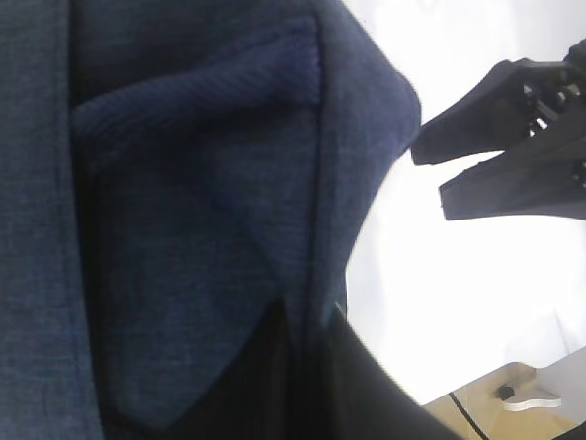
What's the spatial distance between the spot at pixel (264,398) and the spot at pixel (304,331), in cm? 2.4 centimeters
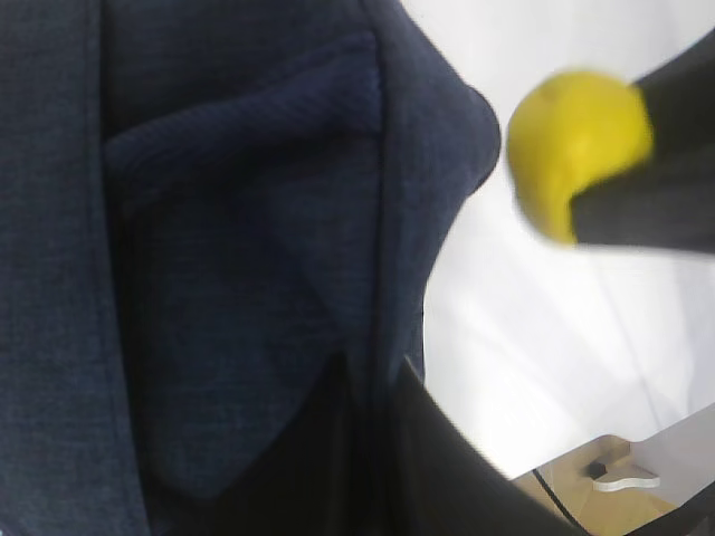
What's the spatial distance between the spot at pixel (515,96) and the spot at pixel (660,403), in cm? 33.7 centimeters
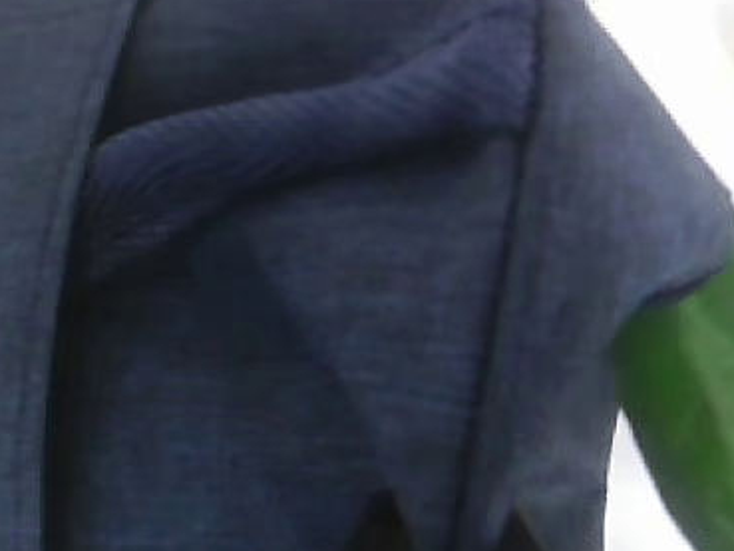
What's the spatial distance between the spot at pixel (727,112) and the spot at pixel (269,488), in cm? 39.3 centimeters
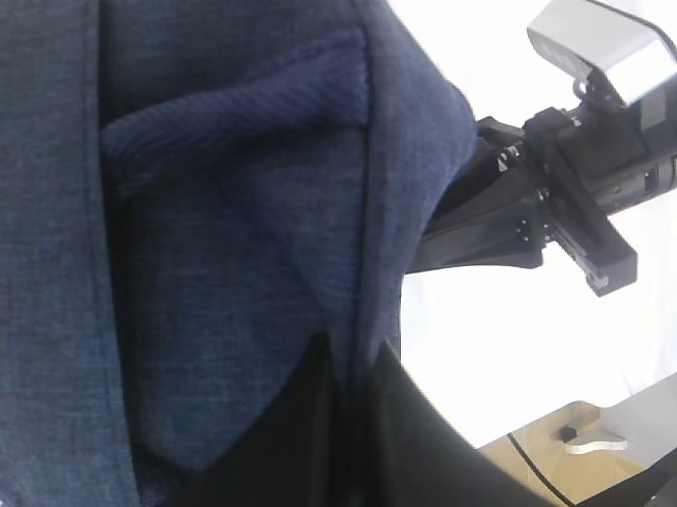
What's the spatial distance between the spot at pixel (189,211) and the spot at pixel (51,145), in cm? 3.2 centimeters
